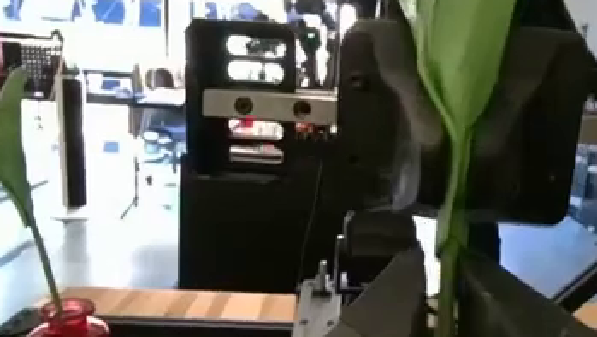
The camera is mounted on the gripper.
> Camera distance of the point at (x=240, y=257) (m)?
1.87
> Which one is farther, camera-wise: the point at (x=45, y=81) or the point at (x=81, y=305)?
point at (x=45, y=81)
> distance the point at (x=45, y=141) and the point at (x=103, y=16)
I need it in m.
0.97
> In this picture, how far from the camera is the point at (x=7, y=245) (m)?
3.50
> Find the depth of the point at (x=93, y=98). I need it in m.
4.15
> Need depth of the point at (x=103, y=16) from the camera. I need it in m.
4.22
